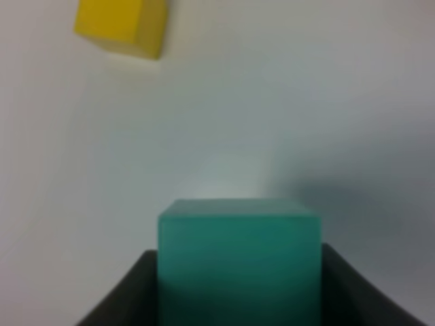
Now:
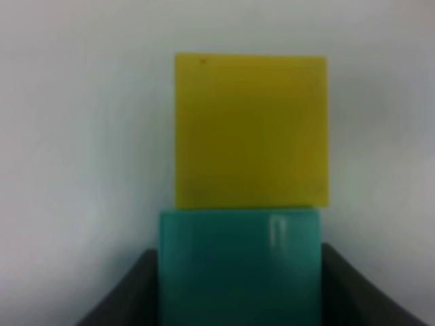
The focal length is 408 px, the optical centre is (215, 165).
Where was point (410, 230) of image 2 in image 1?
[214, 82]
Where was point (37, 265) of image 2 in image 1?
[58, 62]
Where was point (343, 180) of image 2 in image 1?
[192, 52]
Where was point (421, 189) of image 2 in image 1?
[225, 63]
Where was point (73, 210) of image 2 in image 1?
[77, 42]
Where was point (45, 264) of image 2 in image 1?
[61, 62]
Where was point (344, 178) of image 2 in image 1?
[193, 51]
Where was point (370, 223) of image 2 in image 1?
[198, 76]
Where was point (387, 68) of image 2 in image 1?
[229, 0]
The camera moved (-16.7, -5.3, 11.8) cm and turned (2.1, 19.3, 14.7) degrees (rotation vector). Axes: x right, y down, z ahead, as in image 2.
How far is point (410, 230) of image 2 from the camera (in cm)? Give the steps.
Match in image 1: (214, 82)
Lens distortion: small
With the camera's turn undone = (214, 82) rotated by (-2.1, -19.3, -14.7) degrees = (52, 114)
Shift in x = 52 - 410 = -358 px
Pixels from centre = 52 - 215 = -163 px
Depth = (focal length * move right - pixels from centre * move ahead) / shift = (408 * (-16.7) - (-163) * 11.8) / (-358) = (-6813.6 - (-1923.4)) / (-358) = -4890.2 / (-358) = 13.7 cm
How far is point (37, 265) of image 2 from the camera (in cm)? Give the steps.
Match in image 1: (58, 62)
Lens distortion: small
With the camera's turn undone = (58, 62) rotated by (-2.1, -19.3, -14.7) degrees = (-155, 129)
Shift in x = -155 - 37 = -192 px
Pixels from centre = -155 - 215 = -370 px
Depth = (focal length * move right - pixels from centre * move ahead) / shift = (408 * (-16.7) - (-370) * 11.8) / (-192) = (-6813.6 - (-4366)) / (-192) = -2447.6 / (-192) = 12.7 cm
